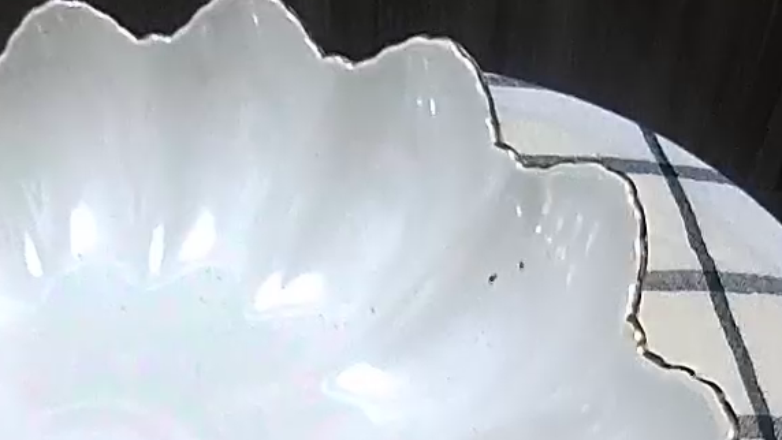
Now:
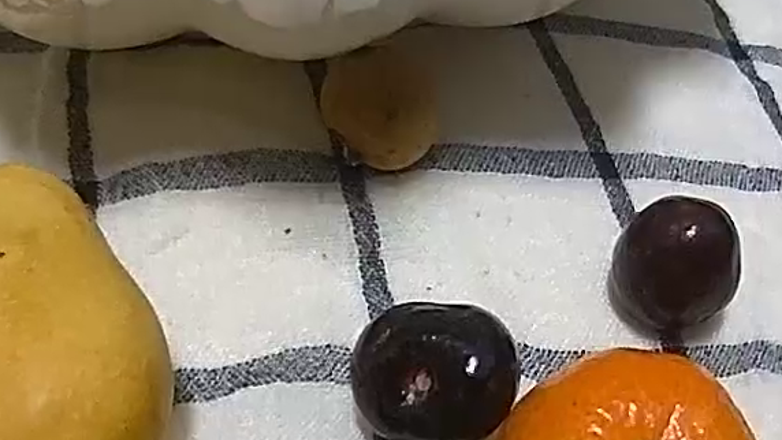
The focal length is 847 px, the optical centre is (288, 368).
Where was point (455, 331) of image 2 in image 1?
out of view
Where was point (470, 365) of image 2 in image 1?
out of view
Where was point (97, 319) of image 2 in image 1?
out of view
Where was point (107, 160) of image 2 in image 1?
out of view
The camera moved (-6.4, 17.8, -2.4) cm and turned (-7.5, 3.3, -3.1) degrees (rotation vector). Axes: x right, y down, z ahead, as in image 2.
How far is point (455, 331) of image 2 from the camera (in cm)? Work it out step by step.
Same point in image 1: out of view, so can't triangulate
Depth ≈ 14.0 cm
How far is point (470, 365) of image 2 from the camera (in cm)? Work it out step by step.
Same point in image 1: out of view, so can't triangulate
Depth ≈ 13.7 cm
